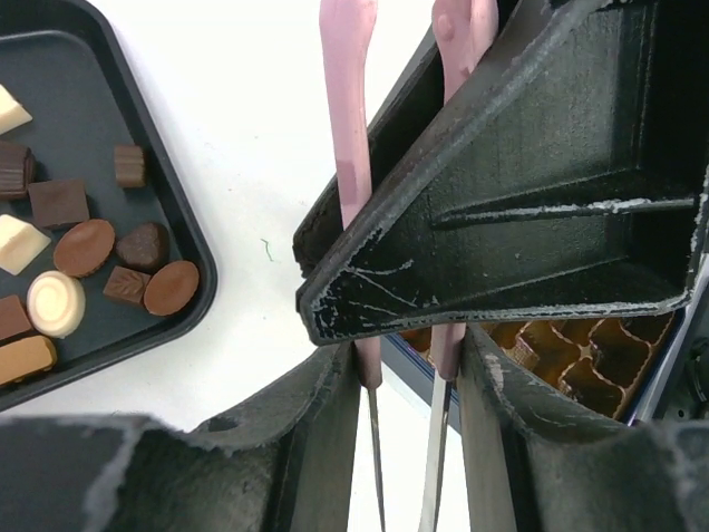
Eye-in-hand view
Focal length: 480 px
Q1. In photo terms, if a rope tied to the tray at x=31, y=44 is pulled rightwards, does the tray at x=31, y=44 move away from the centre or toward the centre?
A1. toward the centre

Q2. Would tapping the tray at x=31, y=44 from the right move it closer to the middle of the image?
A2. no

